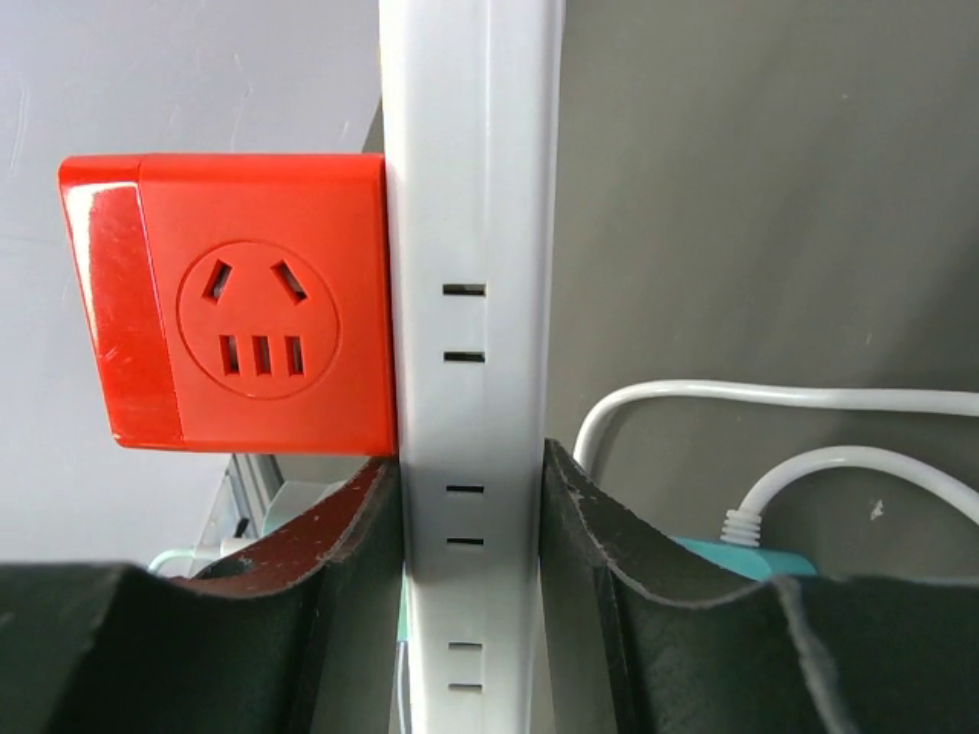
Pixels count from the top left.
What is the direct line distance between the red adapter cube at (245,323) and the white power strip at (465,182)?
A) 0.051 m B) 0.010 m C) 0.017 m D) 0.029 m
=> A
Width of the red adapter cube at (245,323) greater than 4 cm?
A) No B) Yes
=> B
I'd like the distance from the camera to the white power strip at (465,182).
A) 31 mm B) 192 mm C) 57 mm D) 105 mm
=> D
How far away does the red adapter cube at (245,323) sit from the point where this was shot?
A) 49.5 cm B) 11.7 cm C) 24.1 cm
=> B
